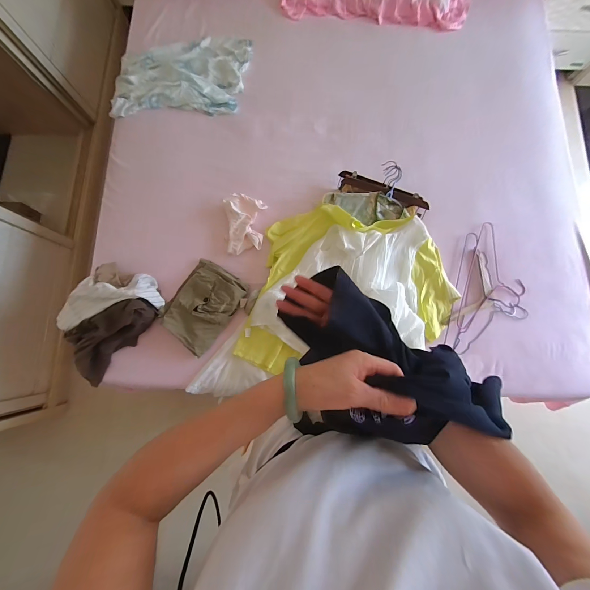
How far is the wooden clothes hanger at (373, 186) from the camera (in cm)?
95.0
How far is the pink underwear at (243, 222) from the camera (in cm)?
94.4
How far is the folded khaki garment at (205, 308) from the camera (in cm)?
88.0
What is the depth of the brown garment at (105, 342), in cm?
87.9
